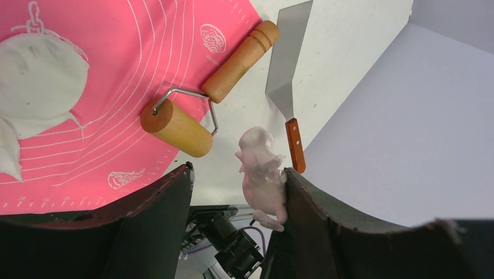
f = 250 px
If the camera's axes are x right, y down, z forward, what are the coordinates of the thin white dumpling wrapper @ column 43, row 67 relative to the camera, in inches?
(-5.6, -2.1, 6.9)

Give the 3D coordinates of the wooden rolling pin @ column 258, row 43 relative to the camera origin, in inches, with the axis convention x right, y down, z forward.
(0.6, -4.6, 11.6)

